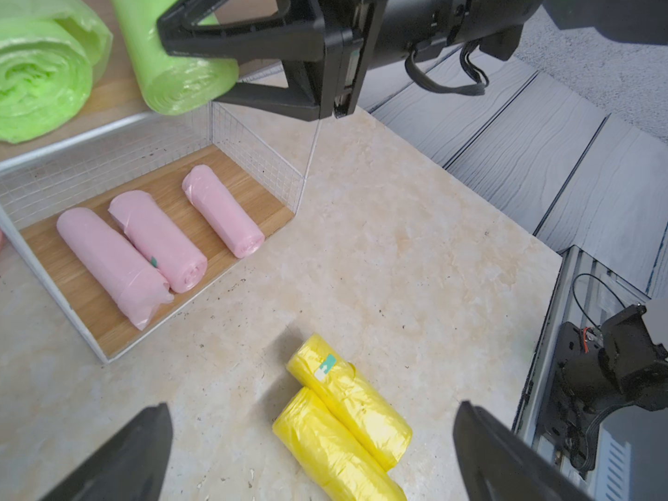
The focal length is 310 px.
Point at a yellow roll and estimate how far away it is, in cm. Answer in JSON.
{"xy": [381, 430], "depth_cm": 30.4}
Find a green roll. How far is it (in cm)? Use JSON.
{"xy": [3, 41], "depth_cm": 11.7}
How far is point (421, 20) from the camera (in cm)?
15.2
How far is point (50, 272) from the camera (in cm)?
33.9
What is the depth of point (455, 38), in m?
0.166
